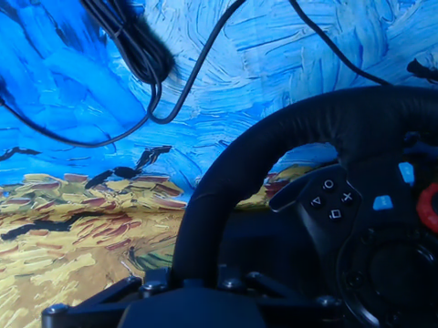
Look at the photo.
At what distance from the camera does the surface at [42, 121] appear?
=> 36.7 cm.
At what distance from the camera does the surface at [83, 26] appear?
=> 33.2 cm.
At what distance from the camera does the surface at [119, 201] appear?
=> 40.2 cm.
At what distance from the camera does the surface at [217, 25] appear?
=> 33.1 cm.
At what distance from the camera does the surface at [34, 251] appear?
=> 43.3 cm.
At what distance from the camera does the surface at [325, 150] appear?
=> 37.5 cm.
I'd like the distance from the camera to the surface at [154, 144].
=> 37.5 cm.
